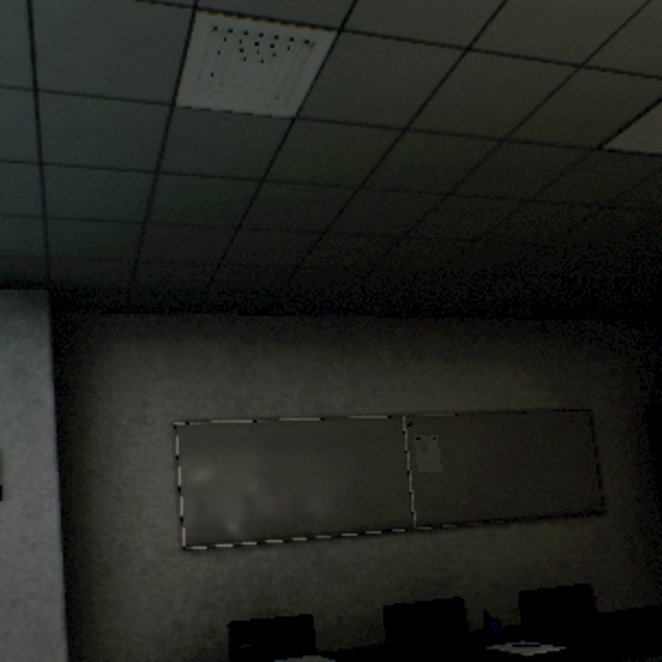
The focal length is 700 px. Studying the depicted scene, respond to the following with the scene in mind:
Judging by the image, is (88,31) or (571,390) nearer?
(88,31)

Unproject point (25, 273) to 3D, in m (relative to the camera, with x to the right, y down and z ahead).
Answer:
(-1.83, -0.31, 4.18)

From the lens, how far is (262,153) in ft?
10.8

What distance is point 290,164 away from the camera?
11.2 ft

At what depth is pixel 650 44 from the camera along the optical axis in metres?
2.93

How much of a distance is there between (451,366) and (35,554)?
138 inches

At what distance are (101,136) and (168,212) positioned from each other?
0.71 meters

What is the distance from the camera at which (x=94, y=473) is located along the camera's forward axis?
180 inches

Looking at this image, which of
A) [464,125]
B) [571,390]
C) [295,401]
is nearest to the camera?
[464,125]

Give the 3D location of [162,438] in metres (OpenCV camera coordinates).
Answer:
(-1.20, 0.78, 4.81)

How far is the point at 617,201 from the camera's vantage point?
421cm

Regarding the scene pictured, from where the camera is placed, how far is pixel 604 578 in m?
5.75

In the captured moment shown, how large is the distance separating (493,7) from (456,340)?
3.54 meters

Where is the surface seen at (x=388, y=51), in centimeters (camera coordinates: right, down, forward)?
(20, -97, 277)

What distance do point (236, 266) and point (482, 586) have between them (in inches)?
123

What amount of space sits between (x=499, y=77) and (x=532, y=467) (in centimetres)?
366

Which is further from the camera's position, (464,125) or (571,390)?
(571,390)

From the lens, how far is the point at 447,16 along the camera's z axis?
2643 mm

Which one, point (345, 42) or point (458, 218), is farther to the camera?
point (458, 218)

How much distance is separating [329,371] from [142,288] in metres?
1.59

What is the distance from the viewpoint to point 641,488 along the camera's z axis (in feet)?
20.2

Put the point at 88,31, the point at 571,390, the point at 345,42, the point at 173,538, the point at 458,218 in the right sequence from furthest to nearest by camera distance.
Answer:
the point at 571,390
the point at 173,538
the point at 458,218
the point at 345,42
the point at 88,31

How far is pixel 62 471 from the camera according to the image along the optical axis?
4502 mm
